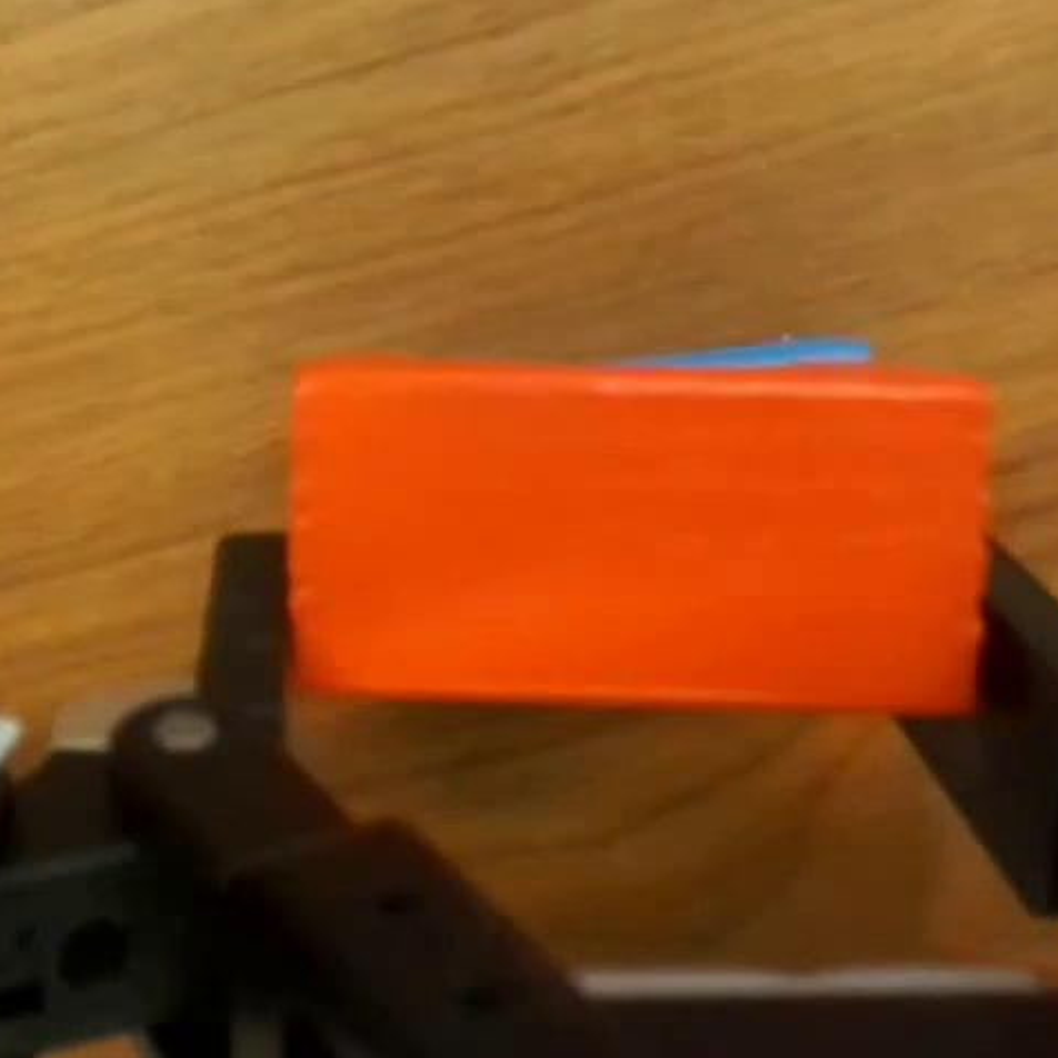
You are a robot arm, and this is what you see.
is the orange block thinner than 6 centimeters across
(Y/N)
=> Y
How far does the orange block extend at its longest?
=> About 6.3 centimeters
